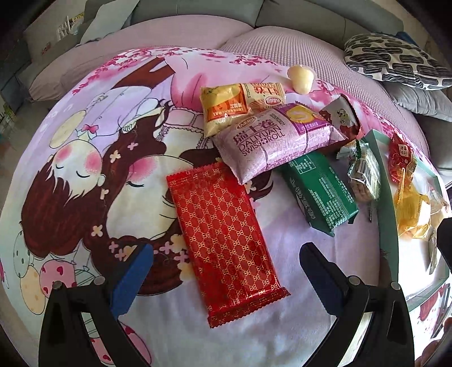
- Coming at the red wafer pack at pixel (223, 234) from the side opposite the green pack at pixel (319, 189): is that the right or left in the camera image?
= left
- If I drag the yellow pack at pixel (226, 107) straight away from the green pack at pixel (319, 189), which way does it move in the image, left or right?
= left
